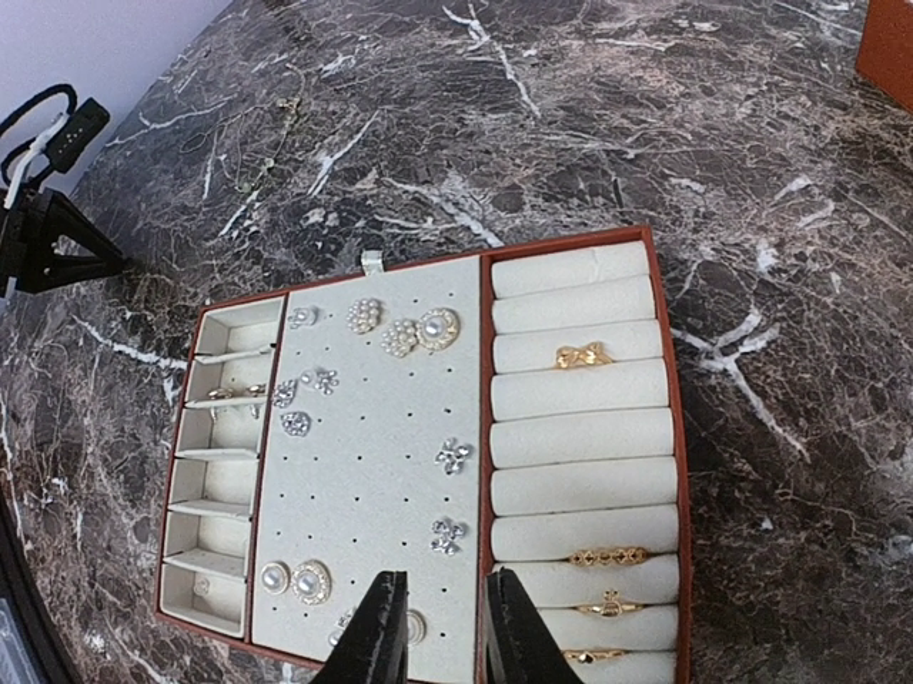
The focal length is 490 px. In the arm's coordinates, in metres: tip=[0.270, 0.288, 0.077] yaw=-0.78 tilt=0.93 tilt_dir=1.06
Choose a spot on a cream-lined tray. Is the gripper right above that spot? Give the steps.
Cream-lined tray: at (328, 483)
Going straight down, the gripper lands at: (515, 577)
Error right in the image ~ -0.061 m
Error up in the image ~ 0.033 m
Image right, in the arm's axes = (cos(yaw), sin(yaw)) = (cos(-0.78), sin(-0.78)) = (0.711, -0.703)
Image up, in the arm's axes = (-sin(yaw), cos(yaw)) = (0.703, 0.711)
Move = error right * image right + error up * image up = -0.061 * (0.711, -0.703) + 0.033 * (0.703, 0.711) = (-0.020, 0.066) m
Target = tip + move = (0.270, 0.288) + (-0.020, 0.066) = (0.250, 0.354) m
Distance to move = sqrt((-0.020)**2 + 0.066**2) = 0.069 m
Lined up (within 0.02 m)? 0.069 >= 0.02, so no
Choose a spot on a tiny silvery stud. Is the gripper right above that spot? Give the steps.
Tiny silvery stud: at (363, 317)
Going straight down, the gripper lands at: (515, 577)
Error right in the image ~ -0.047 m
Error up in the image ~ 0.094 m
Image right, in the arm's axes = (cos(yaw), sin(yaw)) = (cos(-0.78), sin(-0.78)) = (0.711, -0.703)
Image up, in the arm's axes = (-sin(yaw), cos(yaw)) = (0.703, 0.711)
Move = error right * image right + error up * image up = -0.047 * (0.711, -0.703) + 0.094 * (0.703, 0.711) = (0.033, 0.100) m
Target = tip + move = (0.270, 0.288) + (0.033, 0.100) = (0.303, 0.388) m
Distance to move = sqrt(0.033**2 + 0.100**2) = 0.105 m
Lined up (within 0.02 m)? 0.105 >= 0.02, so no
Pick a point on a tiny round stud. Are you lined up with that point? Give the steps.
Tiny round stud: at (311, 584)
Going straight down, the gripper lands at: (515, 577)
Error right in the image ~ -0.066 m
Error up in the image ~ -0.003 m
Image right, in the arm's axes = (cos(yaw), sin(yaw)) = (cos(-0.78), sin(-0.78)) = (0.711, -0.703)
Image up, in the arm's axes = (-sin(yaw), cos(yaw)) = (0.703, 0.711)
Move = error right * image right + error up * image up = -0.066 * (0.711, -0.703) + (-0.003) * (0.703, 0.711) = (-0.049, 0.044) m
Target = tip + move = (0.270, 0.288) + (-0.049, 0.044) = (0.221, 0.332) m
Distance to move = sqrt((-0.049)**2 + 0.044**2) = 0.066 m
Lined up (within 0.02 m)? 0.066 >= 0.02, so no
